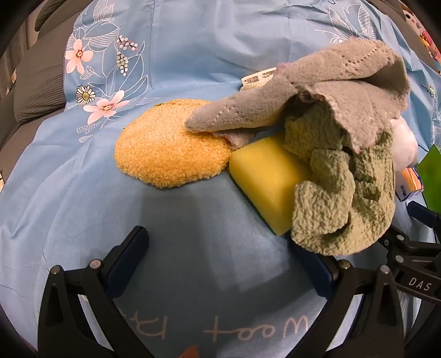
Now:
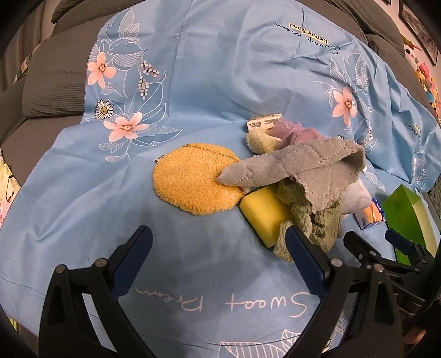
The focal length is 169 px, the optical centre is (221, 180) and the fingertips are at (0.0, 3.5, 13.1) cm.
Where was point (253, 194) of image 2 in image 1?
[247, 147]
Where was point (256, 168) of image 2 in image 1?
[242, 94]
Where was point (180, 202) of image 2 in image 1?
[137, 170]
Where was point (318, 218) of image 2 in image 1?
[362, 167]
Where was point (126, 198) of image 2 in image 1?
[88, 176]
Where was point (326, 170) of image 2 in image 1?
[358, 86]
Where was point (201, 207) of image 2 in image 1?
[164, 173]
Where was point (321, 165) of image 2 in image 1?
[349, 72]
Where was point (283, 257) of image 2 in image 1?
[309, 247]
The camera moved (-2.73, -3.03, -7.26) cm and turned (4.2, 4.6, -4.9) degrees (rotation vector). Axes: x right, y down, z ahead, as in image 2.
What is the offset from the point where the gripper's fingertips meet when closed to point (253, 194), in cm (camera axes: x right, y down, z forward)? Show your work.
Same point in image 1: (247, 147)
Lens distortion: small
With the camera's turn undone = (247, 147) rotated by (-4.2, -4.6, 4.9) degrees = (235, 162)
Shift in y = 162 − 194 = -32 px
Pixels from centre = 162 − 180 = -18 px
Depth = (focal length × move down − pixels from centre × move ahead) / shift = (169 × (-3.03) − (-18) × (-7.26)) / (-32) = (-512.07 − 130.68) / (-32) = -642.75 / (-32) = 20.1 cm
Right of the camera = (x − centre x) × depth / focal length = (253 − 221) × 20.1 / 169 = 3.8 cm
Down from the camera = (y − centre y) × depth / focal length = (194 − 180) × 20.1 / 169 = 1.7 cm
Offset = (right, down, depth) − fingertips = (3.8, 1.7, 20.1) − (0.0, 3.5, 13.1) = (3.8, -1.8, 7.0) cm
Would the fingertips close on that exact spot? no
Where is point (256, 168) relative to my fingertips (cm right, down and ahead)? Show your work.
Same point in image 1: (242, 94)
Lens distortion: too large to triangulate
Estimated depth ≈ 16.6 cm
Right of the camera ≈ 3.6 cm
Down from the camera ≈ -1.1 cm
Offset = (right, down, depth) − fingertips = (3.6, -1.1, 16.6) − (0.0, 3.5, 13.1) = (3.6, -4.6, 3.5) cm
Would the fingertips close on that exact spot? no
